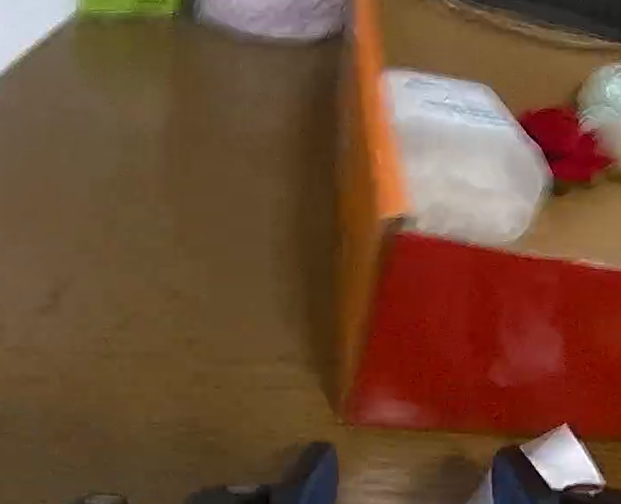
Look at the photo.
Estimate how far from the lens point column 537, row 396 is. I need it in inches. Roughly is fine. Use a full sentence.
From the viewpoint of this photo, point column 537, row 396 is 7 inches away.
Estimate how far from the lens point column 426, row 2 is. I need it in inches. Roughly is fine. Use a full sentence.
From the viewpoint of this photo, point column 426, row 2 is 13 inches away.
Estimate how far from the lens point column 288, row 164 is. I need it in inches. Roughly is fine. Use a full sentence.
From the viewpoint of this photo, point column 288, row 164 is 12 inches away.
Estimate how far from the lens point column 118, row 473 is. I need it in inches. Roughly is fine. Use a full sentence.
From the viewpoint of this photo, point column 118, row 473 is 6 inches away.
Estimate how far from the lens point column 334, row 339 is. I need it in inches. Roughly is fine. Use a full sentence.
From the viewpoint of this photo, point column 334, row 339 is 8 inches away.
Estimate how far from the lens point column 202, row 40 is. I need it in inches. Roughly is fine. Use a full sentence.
From the viewpoint of this photo, point column 202, row 40 is 16 inches away.
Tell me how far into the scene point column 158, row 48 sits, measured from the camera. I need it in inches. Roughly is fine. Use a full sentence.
Point column 158, row 48 appears at a camera distance of 15 inches.
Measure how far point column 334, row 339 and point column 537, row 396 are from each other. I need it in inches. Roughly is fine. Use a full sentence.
A straight line from point column 334, row 339 to point column 537, row 396 would be 3 inches long.
